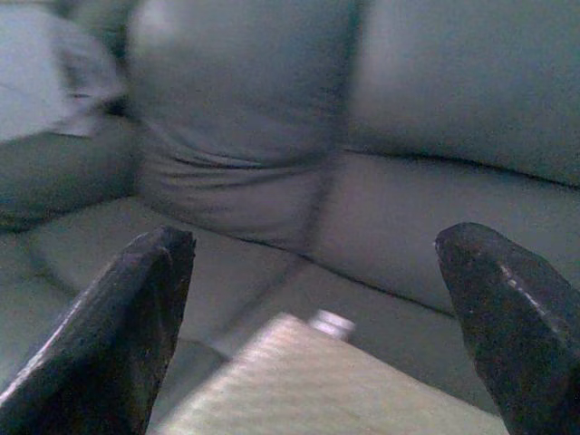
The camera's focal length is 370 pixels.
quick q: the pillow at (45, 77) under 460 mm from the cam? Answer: Nope
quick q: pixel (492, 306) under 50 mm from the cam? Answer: Nope
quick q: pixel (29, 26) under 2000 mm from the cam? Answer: Yep
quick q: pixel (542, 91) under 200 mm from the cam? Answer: Nope
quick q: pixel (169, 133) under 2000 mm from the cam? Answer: Yep
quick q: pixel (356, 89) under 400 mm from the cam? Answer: Nope
